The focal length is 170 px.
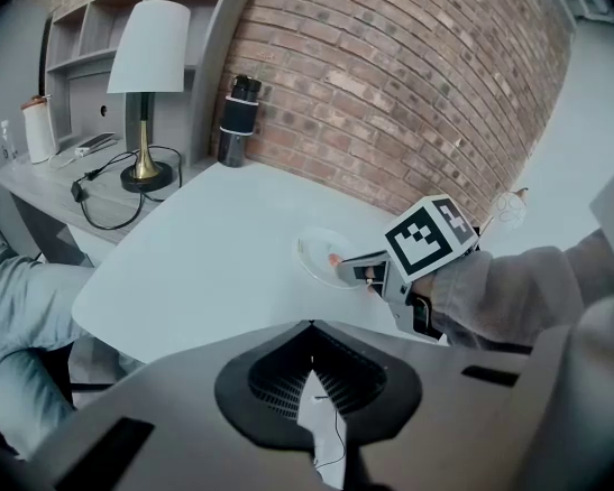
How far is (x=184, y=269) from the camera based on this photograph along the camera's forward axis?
7.80 inches

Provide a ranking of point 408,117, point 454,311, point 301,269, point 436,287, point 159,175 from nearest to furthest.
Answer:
point 454,311 → point 436,287 → point 301,269 → point 159,175 → point 408,117

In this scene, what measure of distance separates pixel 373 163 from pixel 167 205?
605mm

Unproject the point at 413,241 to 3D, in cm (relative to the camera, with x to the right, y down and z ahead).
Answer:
(10.3, -0.3, 14.7)

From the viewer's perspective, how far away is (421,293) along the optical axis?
0.158 metres

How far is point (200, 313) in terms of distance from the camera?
171mm

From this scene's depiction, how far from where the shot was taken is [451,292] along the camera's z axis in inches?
4.91

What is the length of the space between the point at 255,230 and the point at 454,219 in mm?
292

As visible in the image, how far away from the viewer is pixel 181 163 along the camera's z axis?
0.403 metres

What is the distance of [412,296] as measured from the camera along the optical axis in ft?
0.540

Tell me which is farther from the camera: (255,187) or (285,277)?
(255,187)

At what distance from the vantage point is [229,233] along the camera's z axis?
27.2 centimetres

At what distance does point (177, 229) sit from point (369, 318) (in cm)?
34.1

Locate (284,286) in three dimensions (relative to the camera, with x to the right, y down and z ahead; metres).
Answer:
(-0.033, 0.060, 0.242)

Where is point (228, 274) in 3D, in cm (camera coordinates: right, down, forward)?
(-10.8, 4.0, 22.1)

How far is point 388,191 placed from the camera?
60.5cm

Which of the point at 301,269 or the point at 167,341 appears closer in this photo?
the point at 167,341

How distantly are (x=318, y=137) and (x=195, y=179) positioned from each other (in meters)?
0.384

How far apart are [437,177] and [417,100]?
31.3 cm

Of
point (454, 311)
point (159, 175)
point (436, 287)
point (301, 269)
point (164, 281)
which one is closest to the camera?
point (454, 311)

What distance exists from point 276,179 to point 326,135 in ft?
0.715

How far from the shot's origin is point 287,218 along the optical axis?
367 millimetres

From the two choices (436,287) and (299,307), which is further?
(299,307)
